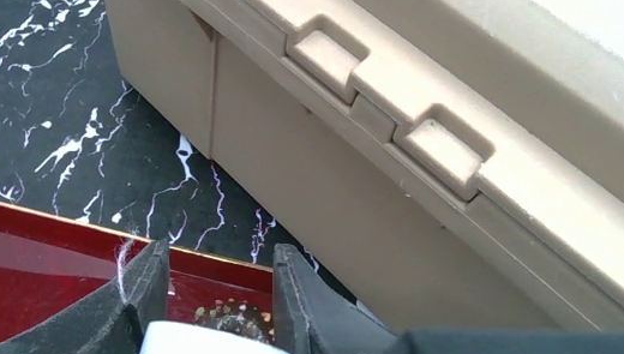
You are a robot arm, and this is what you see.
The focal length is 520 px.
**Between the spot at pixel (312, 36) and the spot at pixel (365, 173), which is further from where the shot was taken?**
The spot at pixel (365, 173)

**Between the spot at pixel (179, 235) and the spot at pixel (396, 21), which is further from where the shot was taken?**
The spot at pixel (179, 235)

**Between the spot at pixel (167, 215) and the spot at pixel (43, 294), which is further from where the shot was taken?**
The spot at pixel (167, 215)

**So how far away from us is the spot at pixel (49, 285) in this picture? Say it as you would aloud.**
Two hundred eighty-four millimetres

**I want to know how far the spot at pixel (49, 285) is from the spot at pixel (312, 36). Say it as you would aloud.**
Two hundred fifteen millimetres

